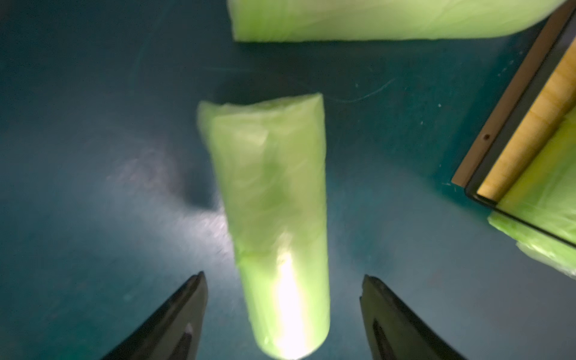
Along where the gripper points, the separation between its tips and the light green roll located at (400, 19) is 34 mm.
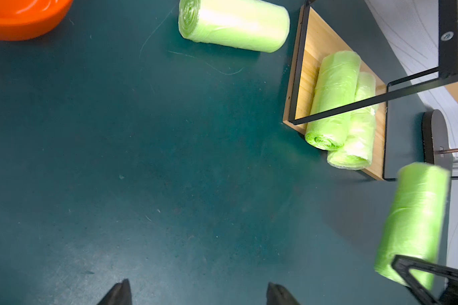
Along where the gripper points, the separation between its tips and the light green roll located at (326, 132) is 232 mm.
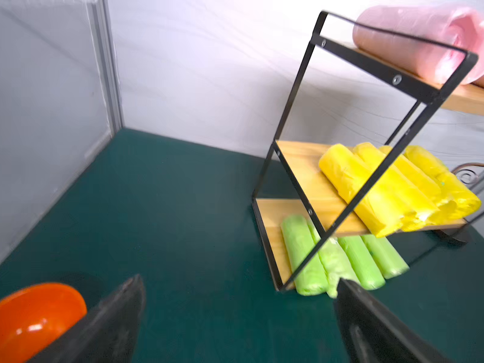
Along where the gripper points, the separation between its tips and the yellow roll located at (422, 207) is 152 mm.
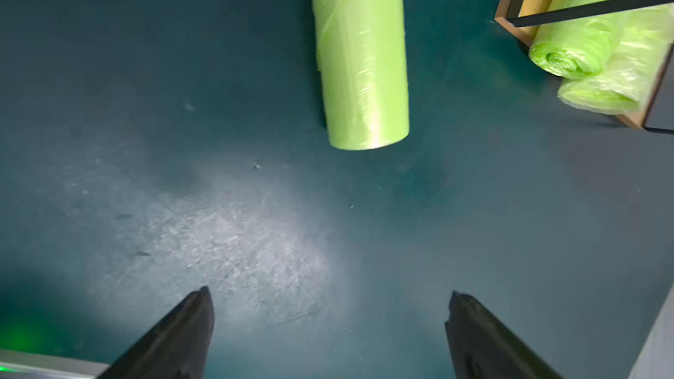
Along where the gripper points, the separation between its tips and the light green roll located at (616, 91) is 159 mm.
